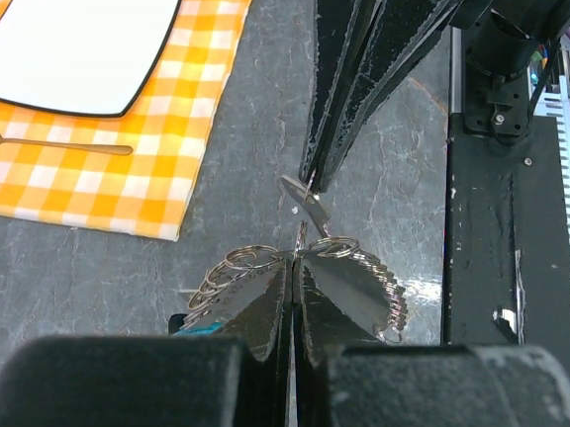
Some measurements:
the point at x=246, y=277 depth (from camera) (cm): 16.5
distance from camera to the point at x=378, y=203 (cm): 39.0
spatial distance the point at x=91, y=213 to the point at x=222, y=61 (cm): 22.4
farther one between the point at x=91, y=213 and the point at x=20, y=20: point at x=20, y=20
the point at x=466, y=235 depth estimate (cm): 37.2
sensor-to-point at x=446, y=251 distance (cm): 37.0
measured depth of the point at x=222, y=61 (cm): 45.8
